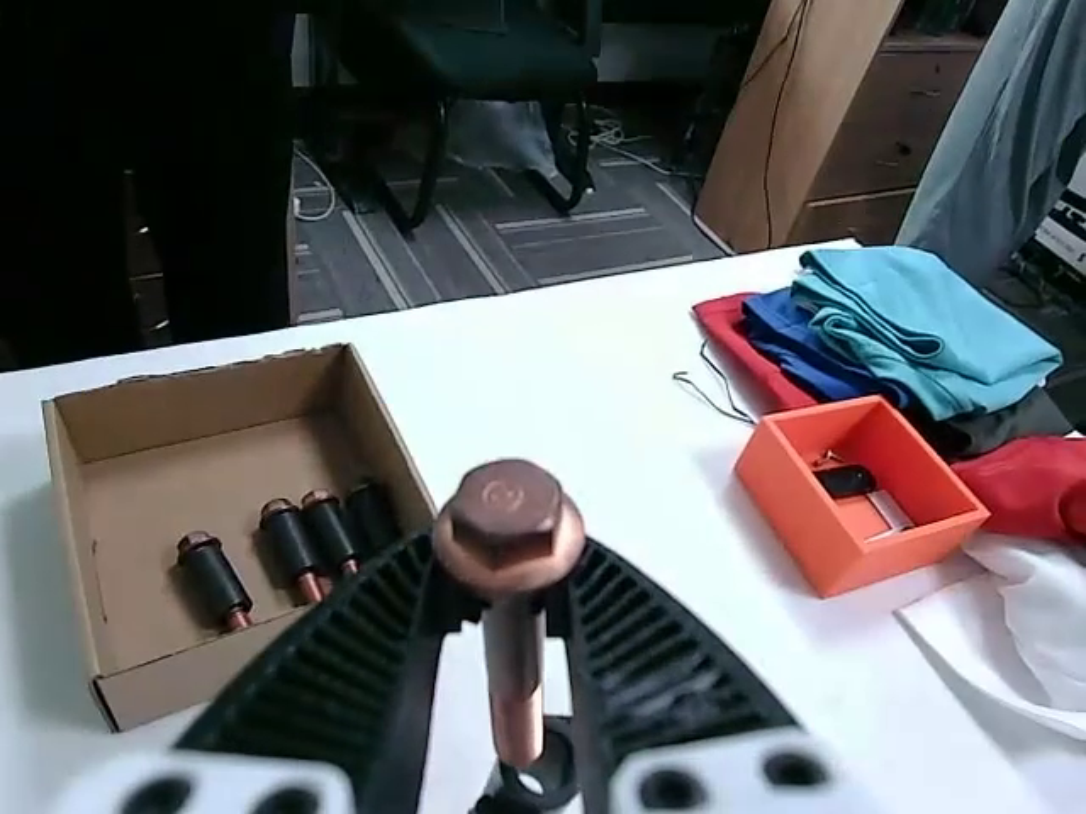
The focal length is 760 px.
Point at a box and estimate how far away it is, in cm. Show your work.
Pixel: (827, 533)
Opposite edges: (805, 409), (913, 569)
Span in the image = √((913 − 805)² + (569 − 409)²) = 193 px
Real span ≈ 11.2 cm
Depth = focal length × real span ÷ span in the image = 760 × 11.2 ÷ 193 = 44.1 cm
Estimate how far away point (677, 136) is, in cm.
230.3
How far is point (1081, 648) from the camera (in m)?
0.41
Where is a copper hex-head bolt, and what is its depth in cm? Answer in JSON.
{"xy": [511, 529], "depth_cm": 10.0}
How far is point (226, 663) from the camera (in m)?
0.33
